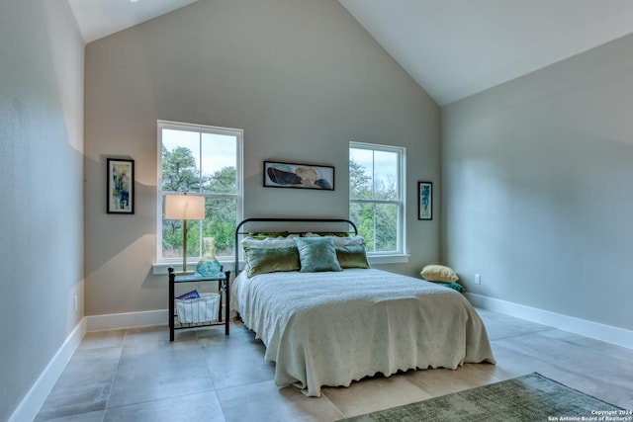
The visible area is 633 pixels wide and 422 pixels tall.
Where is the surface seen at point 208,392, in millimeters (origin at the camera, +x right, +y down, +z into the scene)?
(-727, 1222, 2402)

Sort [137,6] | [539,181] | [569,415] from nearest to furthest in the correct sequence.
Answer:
[569,415]
[137,6]
[539,181]

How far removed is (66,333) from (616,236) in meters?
5.01

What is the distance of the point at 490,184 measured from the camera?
4.74 metres

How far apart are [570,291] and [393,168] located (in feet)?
8.67

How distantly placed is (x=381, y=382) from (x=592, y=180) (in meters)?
2.99

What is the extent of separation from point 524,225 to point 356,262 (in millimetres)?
2081

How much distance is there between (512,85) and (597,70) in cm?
95

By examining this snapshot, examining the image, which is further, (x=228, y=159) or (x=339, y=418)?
(x=228, y=159)

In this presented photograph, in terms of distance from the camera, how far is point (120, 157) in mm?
3771

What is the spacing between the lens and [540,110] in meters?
4.12

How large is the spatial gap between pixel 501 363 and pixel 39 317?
11.1 feet

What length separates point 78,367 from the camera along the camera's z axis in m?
2.79

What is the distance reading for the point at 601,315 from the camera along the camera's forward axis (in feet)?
11.6

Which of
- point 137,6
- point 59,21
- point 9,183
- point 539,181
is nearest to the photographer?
point 9,183

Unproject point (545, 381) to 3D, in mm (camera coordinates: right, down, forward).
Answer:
(1657, 1238, 2590)

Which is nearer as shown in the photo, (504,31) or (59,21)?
(59,21)

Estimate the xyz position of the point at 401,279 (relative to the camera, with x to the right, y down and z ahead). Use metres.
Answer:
(0.79, 0.64, 3.34)

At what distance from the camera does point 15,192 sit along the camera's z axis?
189 centimetres

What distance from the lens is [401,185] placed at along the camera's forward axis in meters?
5.37

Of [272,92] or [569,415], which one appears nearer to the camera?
[569,415]

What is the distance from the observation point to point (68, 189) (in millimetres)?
3045

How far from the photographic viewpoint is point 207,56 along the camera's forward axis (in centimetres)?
413
